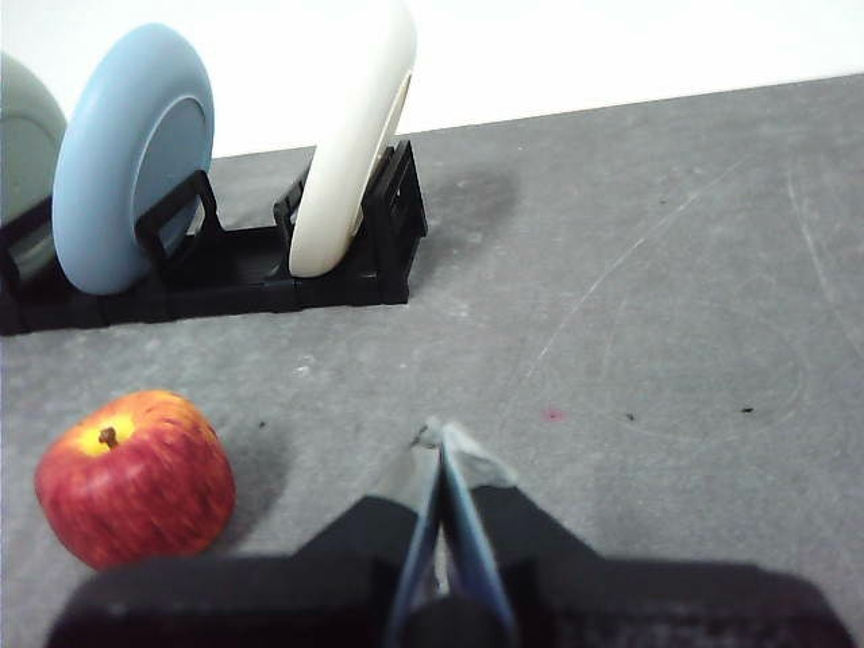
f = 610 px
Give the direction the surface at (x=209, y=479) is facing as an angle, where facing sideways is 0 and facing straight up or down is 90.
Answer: 8°.
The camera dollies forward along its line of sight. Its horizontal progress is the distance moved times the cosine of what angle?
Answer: 33°.
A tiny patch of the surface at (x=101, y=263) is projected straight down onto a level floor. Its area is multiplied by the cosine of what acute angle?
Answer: 57°.
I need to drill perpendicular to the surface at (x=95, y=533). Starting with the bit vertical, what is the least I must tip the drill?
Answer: 77°.
